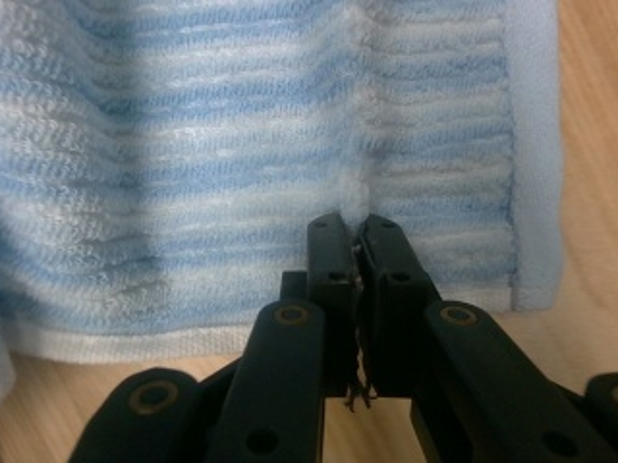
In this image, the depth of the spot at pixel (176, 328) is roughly 11.1 centimetres.
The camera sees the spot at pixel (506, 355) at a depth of 6.3 centimetres.
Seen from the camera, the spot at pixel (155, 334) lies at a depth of 11.0 centimetres.
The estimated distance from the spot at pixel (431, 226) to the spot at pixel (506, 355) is 4.4 centimetres.
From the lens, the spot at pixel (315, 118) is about 10.2 centimetres away.
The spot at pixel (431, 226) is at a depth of 10.2 centimetres.
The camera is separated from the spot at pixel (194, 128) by 10.4 centimetres.
